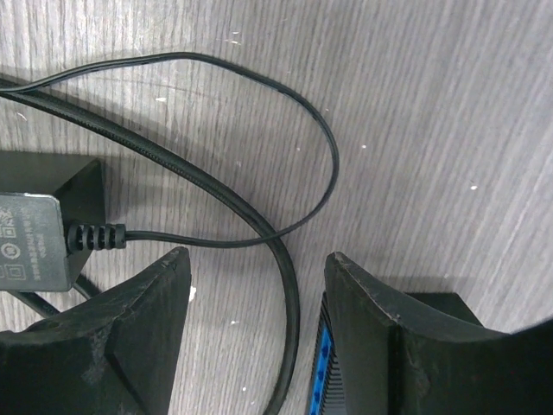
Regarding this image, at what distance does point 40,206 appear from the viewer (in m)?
0.099

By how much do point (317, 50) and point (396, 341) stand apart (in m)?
0.101

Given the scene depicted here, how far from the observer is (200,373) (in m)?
0.186

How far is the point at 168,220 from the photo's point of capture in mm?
151

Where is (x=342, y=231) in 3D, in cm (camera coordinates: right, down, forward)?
(2.8, 1.0, 16.1)

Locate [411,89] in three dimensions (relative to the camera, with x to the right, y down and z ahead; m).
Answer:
(0.050, -0.044, 0.140)

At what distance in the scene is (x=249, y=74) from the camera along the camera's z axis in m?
0.131

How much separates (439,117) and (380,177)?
3.1cm

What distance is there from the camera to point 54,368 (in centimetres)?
5.1

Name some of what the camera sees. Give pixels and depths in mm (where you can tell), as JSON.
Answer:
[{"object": "thin cord", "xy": [335, 159]}, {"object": "blue-edged box", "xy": [320, 363], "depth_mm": 175}]

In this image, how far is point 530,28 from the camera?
13.6 cm

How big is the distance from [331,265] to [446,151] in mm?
68

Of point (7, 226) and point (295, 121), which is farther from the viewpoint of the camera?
point (295, 121)

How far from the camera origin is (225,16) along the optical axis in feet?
0.406

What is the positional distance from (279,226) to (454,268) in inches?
3.39

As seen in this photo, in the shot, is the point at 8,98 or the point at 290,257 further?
the point at 290,257

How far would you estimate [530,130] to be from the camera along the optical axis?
152 millimetres

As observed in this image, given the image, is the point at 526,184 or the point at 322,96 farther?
the point at 526,184
